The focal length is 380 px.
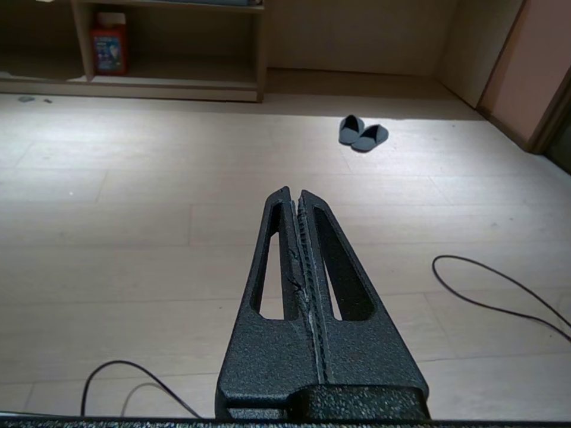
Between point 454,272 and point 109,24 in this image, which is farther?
point 109,24

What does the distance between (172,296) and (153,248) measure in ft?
0.604

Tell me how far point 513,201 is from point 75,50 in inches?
87.29

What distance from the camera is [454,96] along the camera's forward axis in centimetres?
229.2

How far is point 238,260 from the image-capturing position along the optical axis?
1063 millimetres

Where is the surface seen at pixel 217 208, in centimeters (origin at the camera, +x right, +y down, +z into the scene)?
(-22.0, -1.9, 122.6)

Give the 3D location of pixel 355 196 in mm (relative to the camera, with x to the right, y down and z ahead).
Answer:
(248, -63, 1370)

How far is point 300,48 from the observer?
228.3cm

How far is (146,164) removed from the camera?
4.497 ft

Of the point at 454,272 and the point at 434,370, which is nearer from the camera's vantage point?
the point at 434,370

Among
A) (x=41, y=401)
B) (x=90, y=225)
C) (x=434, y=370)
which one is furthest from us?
(x=90, y=225)

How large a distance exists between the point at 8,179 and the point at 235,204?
29.53 inches

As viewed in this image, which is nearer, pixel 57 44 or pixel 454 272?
pixel 454 272

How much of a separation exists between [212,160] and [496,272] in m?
1.012

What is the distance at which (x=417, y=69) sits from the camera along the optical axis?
2.486m

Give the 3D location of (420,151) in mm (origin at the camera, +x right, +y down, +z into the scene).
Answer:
(584, -270, 1688)

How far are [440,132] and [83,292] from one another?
1.665m

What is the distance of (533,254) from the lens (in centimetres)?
120.9

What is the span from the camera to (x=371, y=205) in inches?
52.50

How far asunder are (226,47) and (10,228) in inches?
62.25

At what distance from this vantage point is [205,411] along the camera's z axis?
2.369 ft

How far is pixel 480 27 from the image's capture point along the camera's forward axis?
6.831ft

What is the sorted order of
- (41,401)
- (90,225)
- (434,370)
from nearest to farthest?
(41,401) → (434,370) → (90,225)
